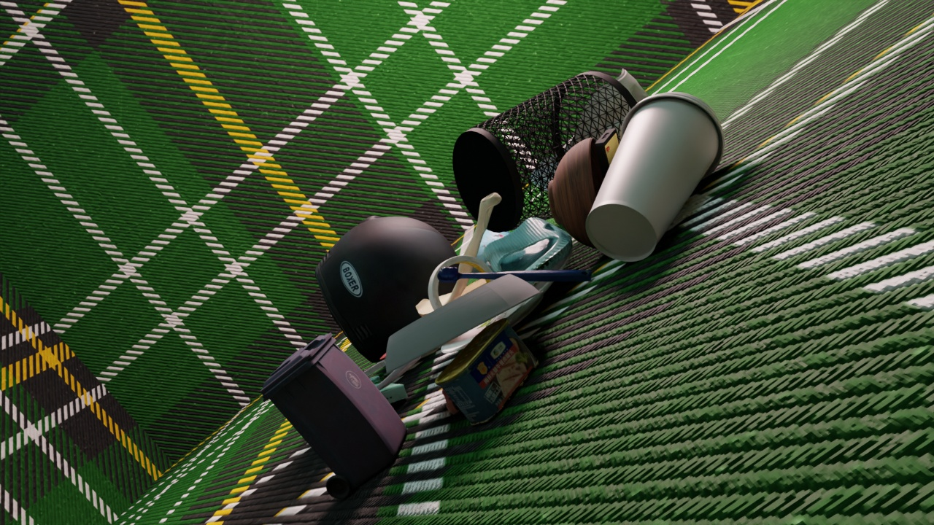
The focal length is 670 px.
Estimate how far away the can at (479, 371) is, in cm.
67.8
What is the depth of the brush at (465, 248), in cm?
95.0
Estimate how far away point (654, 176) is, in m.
0.743
